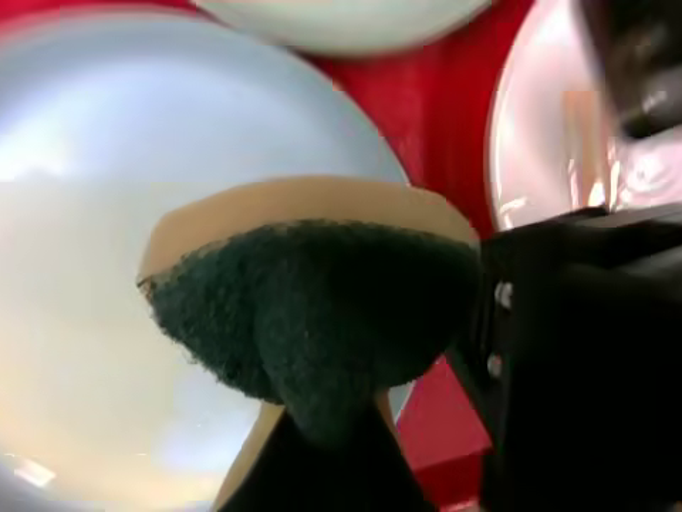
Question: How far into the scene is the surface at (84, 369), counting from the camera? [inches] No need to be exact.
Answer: around 6 in

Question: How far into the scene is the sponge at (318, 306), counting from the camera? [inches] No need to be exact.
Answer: around 3 in

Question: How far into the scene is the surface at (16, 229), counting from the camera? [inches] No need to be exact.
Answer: around 6 in

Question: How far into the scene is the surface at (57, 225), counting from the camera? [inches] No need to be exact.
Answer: around 6 in

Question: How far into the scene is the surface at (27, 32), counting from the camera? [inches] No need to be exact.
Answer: around 5 in

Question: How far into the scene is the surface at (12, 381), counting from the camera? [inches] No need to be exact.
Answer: around 6 in

